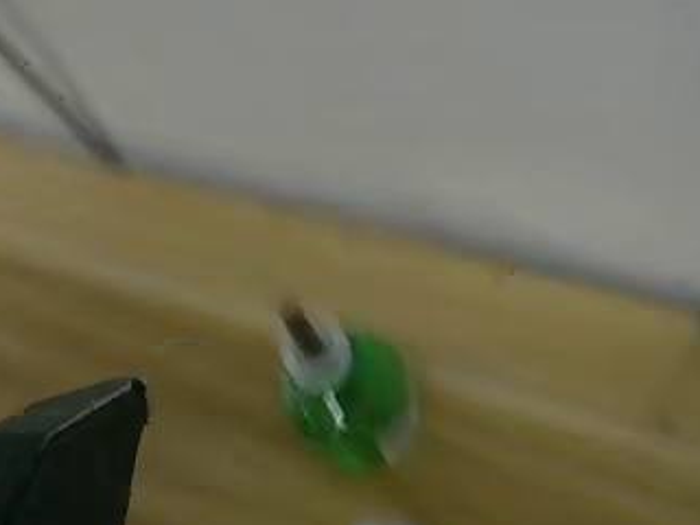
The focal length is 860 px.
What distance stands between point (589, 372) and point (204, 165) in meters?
0.189

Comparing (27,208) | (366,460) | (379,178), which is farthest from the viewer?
(27,208)

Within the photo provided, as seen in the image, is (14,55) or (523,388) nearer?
(523,388)

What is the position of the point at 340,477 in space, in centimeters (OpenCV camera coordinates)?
(-0.3, 7.5, 29.3)

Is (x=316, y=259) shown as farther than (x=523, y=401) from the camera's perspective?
Yes

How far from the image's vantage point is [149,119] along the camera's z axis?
0.363m

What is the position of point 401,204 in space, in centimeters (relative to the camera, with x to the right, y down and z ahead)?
(2.1, -2.2, 34.1)

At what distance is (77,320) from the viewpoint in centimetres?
36.1

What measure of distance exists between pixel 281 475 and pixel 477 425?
72mm

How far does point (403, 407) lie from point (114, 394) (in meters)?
0.185

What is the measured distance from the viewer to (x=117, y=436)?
0.090m

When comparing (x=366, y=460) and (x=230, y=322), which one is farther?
(x=230, y=322)

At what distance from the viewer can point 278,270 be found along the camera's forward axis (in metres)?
0.349

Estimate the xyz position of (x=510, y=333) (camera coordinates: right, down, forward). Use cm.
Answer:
(5.7, 2.6, 30.2)

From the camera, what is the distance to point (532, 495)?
269 mm

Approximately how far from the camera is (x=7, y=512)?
67mm

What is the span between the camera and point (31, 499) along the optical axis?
70 mm

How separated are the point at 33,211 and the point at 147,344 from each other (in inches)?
3.79

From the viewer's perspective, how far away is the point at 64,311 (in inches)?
14.35

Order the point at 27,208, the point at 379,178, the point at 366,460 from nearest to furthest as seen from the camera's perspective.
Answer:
the point at 366,460 < the point at 379,178 < the point at 27,208

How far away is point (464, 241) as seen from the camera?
13.40 inches

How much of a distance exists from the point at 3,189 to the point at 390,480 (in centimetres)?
24.0

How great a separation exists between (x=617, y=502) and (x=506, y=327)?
73mm
